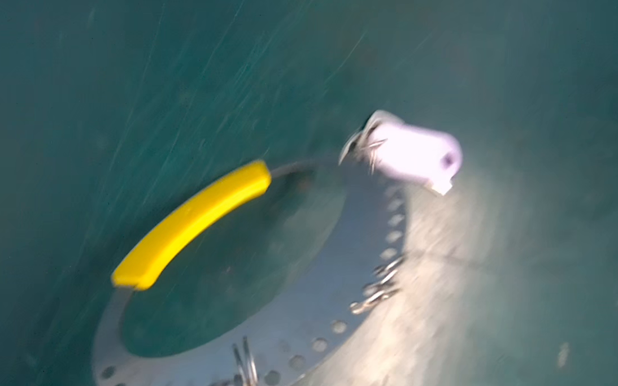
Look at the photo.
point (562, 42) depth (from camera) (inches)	9
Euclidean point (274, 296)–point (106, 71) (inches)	5
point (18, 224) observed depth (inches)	6
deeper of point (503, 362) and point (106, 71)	point (503, 362)
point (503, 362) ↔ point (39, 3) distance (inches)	11
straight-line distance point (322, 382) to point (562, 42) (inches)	8
